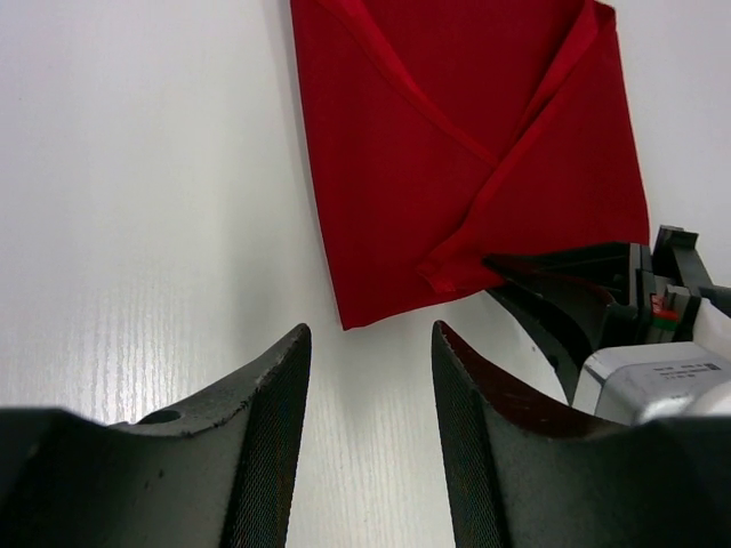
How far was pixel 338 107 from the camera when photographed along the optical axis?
0.851 ft

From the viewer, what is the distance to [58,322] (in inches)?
8.15

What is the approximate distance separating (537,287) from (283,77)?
0.183m

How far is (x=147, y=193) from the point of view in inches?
8.89

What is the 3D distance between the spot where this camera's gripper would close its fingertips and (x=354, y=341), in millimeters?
106

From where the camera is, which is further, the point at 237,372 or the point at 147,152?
the point at 147,152

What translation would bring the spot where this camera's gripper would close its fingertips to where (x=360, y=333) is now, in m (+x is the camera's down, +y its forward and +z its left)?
(0.014, 0.105, 0.005)

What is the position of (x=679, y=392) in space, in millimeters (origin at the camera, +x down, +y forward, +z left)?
(27, 103, -72)

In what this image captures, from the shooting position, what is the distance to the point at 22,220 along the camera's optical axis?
0.678 ft

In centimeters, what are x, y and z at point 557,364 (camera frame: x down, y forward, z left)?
(4.2, 21.3, -8.9)

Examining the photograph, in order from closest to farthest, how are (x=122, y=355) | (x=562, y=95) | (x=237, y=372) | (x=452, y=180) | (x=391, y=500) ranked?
(x=237, y=372) → (x=122, y=355) → (x=391, y=500) → (x=452, y=180) → (x=562, y=95)

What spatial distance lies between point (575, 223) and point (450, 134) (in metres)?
0.108

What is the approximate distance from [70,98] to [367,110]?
15.4 cm

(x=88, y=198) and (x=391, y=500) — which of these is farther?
(x=391, y=500)

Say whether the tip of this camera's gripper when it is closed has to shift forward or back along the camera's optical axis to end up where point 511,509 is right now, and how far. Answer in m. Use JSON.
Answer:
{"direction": "back", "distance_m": 0.086}

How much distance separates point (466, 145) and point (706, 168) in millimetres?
230

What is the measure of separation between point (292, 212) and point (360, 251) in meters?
0.043

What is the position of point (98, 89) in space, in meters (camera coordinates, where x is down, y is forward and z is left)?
(-0.094, 0.224, 0.138)

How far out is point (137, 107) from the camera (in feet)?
0.750

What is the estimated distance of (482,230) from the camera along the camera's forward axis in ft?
0.923

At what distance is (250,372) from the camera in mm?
101

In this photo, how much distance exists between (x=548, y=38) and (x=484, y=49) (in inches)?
2.27

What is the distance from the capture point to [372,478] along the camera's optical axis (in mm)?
248

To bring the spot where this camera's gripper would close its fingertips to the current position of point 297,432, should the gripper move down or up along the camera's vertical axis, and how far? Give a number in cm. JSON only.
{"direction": "down", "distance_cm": 2.4}

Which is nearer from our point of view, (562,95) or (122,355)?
(122,355)

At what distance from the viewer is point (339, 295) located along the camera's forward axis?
0.250 m

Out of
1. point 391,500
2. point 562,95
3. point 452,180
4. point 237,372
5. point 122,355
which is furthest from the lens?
point 562,95
